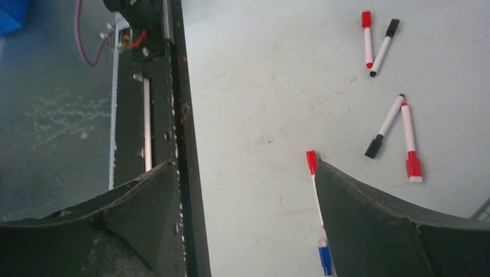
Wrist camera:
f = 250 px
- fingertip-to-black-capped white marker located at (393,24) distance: 38.4 cm
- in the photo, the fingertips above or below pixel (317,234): above
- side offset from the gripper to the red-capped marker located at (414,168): 21.1 cm right
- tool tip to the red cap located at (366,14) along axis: 33.1 cm
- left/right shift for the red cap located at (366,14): 19.8 cm right
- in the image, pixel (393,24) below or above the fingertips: above
